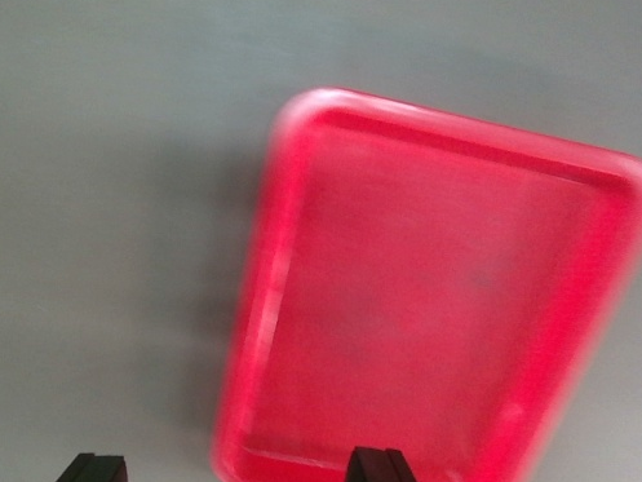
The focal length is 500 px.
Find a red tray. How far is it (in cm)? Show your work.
Pixel: (442, 261)
Edge pixels: (246, 280), (585, 355)
Size in pixels = √((585 − 246)² + (355 − 280)²) = 347 px
Actual size ≈ 26.6 cm
Depth = focal length × actual size ÷ size in pixels = 500 × 26.6 ÷ 347 = 38.3 cm
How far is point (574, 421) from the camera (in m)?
0.44
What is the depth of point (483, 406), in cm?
43.1
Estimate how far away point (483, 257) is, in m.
0.38
